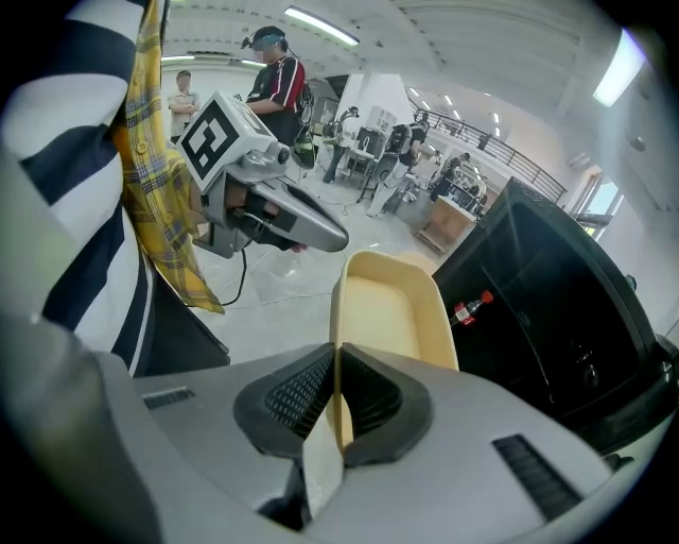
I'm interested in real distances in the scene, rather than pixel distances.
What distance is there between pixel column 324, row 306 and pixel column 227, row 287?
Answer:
approximately 69.6 centimeters
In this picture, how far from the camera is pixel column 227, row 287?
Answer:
approximately 98.1 centimeters
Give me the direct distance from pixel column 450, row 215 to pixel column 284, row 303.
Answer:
approximately 248.0 centimeters
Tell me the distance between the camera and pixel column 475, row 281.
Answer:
approximately 30.5 centimeters
